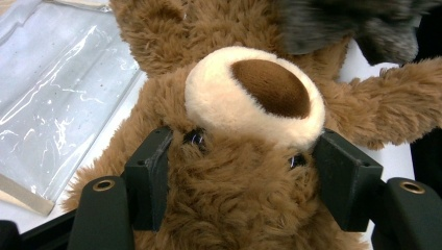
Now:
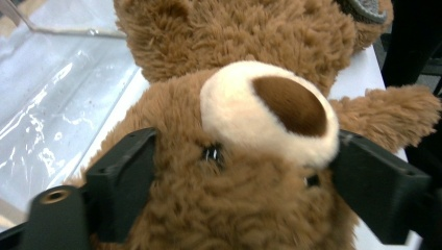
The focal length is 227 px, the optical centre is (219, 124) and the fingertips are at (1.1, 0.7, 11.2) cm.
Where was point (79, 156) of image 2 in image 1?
[90, 141]
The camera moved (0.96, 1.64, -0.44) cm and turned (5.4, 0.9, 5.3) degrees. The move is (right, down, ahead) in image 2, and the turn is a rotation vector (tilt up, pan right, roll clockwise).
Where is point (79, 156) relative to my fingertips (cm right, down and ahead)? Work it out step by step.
Same point in image 1: (90, 141)
Lens distortion: small
Without the rotation = (90, 141) rotated by (-5.4, -0.9, -5.3) degrees = (87, 175)
Disparity in y = 175 - 156 = 19 px
Pixels from centre = 175 - 124 = 51 px
Depth = (focal length * move down - pixels from centre * move ahead) / disparity = (227 * 1.64 - 51 * (-0.44)) / 19 = (372.28 - (-22.44)) / 19 = 394.72 / 19 = 20.8 cm
Right of the camera: about -13.0 cm
Down from the camera: about 3.0 cm
From the fingertips = (right, down, depth) - fingertips = (-13.0, 3.0, 20.8) - (1.1, 0.7, 11.2) = (-14.1, 2.3, 9.6) cm
Would closing now pinch that exact spot? no
